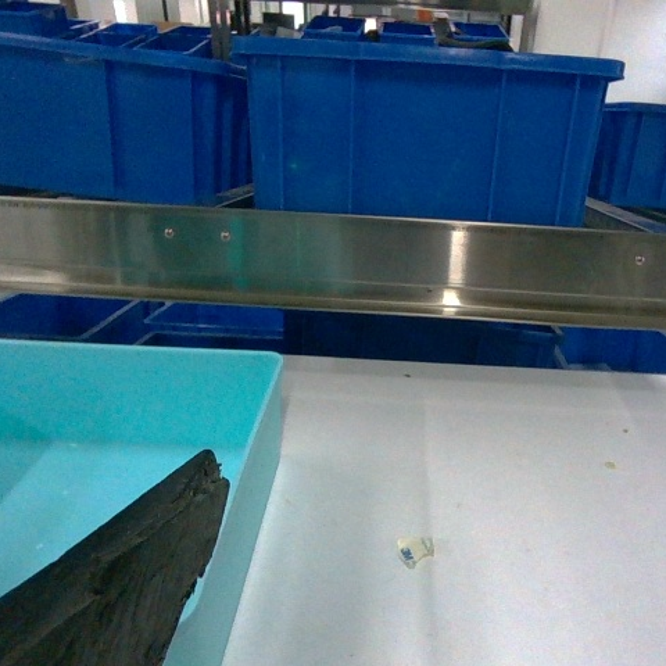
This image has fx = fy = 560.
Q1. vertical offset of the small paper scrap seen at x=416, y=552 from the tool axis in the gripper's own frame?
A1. down: 26.5 cm

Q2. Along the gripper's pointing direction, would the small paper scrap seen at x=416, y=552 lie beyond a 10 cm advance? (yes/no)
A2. yes

